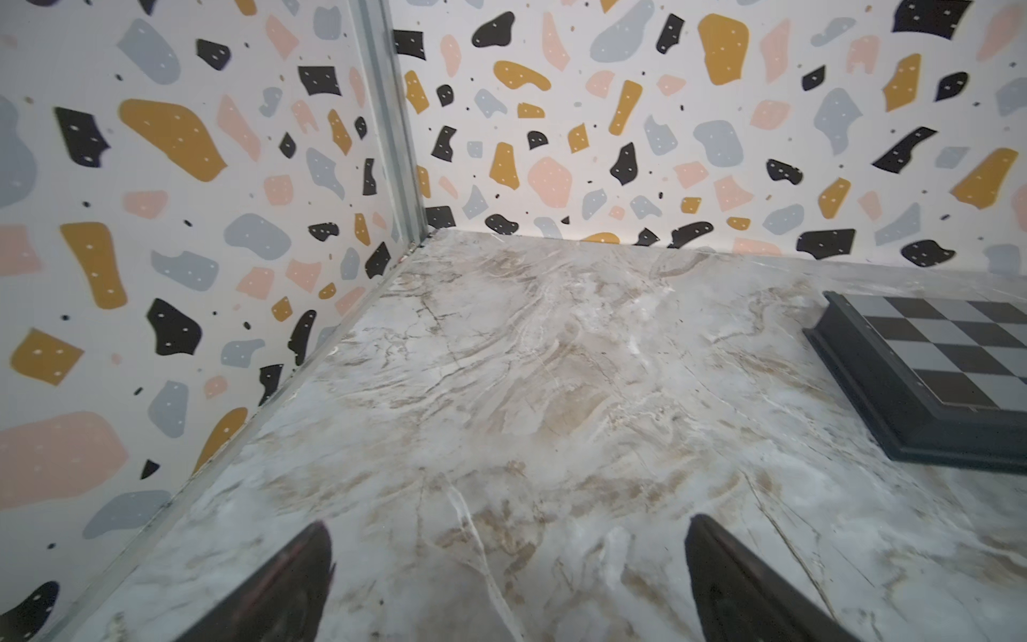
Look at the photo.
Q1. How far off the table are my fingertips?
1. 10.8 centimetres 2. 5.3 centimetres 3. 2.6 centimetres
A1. 1. 10.8 centimetres

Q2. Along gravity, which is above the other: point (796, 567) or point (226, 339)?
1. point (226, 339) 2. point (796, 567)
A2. 1. point (226, 339)

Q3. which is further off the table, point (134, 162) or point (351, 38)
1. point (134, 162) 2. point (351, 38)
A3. 2. point (351, 38)

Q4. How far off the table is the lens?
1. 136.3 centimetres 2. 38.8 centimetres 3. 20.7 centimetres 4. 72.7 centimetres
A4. 3. 20.7 centimetres

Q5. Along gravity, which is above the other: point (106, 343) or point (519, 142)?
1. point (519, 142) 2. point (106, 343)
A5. 1. point (519, 142)

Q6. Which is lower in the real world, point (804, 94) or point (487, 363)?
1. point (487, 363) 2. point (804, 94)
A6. 1. point (487, 363)

